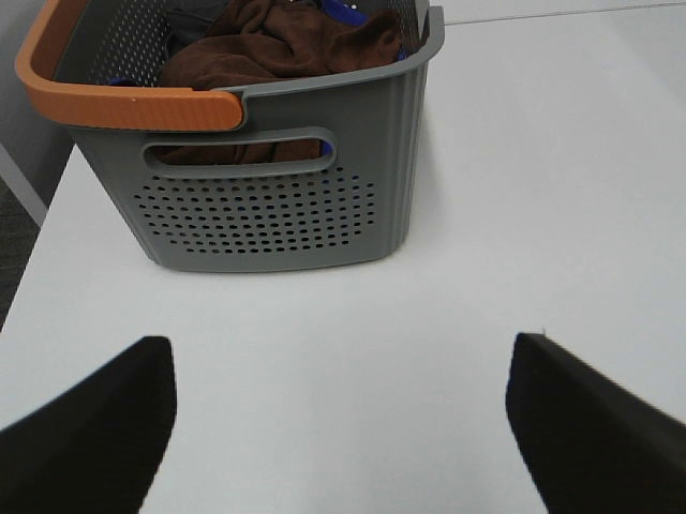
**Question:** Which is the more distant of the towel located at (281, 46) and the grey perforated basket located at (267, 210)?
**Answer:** towel

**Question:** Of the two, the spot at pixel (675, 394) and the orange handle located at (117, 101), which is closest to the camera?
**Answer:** orange handle located at (117, 101)

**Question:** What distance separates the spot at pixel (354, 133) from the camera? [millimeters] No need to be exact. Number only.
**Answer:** 331

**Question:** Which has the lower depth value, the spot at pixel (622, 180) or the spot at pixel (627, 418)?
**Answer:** spot at pixel (627, 418)

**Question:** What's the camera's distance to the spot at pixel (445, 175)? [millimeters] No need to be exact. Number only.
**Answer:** 511

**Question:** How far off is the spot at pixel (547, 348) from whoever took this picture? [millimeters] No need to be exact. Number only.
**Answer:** 108

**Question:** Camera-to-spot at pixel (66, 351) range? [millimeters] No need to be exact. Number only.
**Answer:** 409

